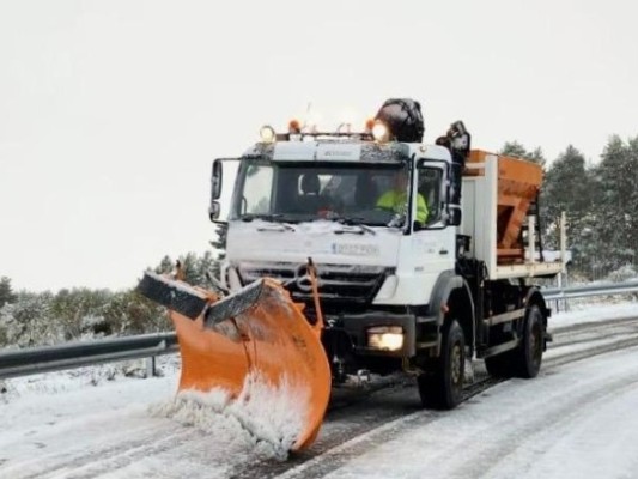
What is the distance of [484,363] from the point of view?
1376 centimetres

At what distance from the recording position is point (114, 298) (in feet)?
52.5

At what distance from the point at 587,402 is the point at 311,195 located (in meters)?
3.64

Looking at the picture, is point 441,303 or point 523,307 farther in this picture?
point 523,307

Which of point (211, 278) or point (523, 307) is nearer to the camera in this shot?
point (211, 278)

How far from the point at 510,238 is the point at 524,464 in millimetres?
5101

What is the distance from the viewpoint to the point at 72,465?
272 inches

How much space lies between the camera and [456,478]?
21.9 feet

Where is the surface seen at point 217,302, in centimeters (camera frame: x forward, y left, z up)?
(812, 85, -53)

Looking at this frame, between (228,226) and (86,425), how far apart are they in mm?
2333

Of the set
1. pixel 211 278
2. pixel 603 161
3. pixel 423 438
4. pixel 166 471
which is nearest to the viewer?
pixel 166 471

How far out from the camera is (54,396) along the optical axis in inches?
400

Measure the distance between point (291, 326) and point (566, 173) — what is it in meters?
66.3

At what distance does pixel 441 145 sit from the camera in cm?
999

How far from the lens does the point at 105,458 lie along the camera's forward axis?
23.5ft

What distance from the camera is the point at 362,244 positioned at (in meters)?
8.79

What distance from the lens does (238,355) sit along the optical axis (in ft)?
28.1

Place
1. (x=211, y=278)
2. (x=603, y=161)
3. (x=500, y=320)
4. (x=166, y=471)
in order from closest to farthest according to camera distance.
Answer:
1. (x=166, y=471)
2. (x=211, y=278)
3. (x=500, y=320)
4. (x=603, y=161)

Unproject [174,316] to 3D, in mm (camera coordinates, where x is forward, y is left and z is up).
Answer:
(9479, 1417, -756)

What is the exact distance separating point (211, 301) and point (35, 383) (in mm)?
3547

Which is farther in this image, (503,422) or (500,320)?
(500,320)

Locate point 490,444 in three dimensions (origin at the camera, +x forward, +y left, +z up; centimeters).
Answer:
(786, -140, -167)

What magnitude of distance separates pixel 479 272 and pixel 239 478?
4.72 meters
